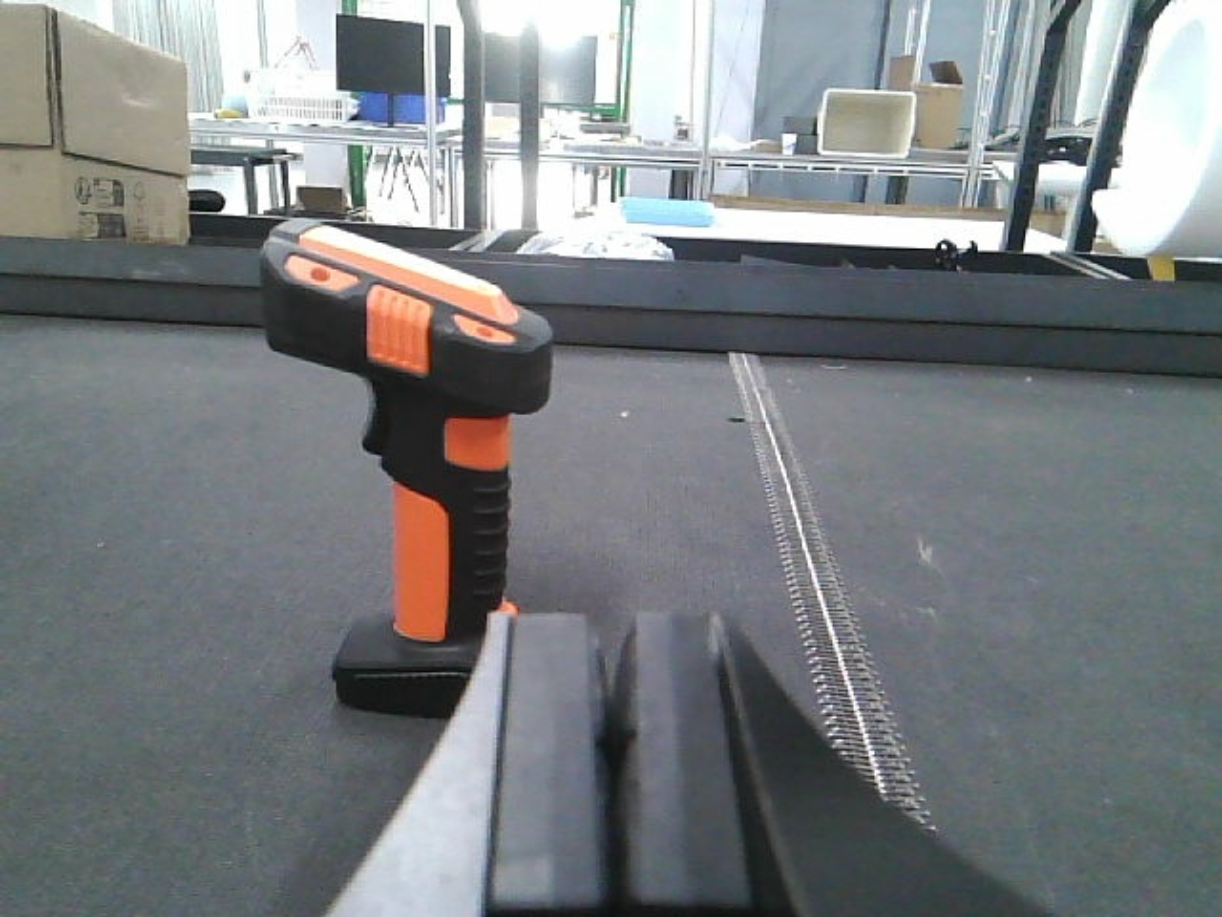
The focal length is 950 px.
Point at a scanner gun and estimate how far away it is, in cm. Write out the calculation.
Position in the image: (436, 476)
Edge pixels: (406, 253), (406, 713)
Apparent span = 713 - 253 = 460 px
Real span ~ 17.7 cm
Distance from the camera = focal length * real span / apparent span = 950 * 17.7 / 460 = 36.6 cm
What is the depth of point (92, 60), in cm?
98.5
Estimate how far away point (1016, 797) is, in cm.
34.4
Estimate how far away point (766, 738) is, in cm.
9.2
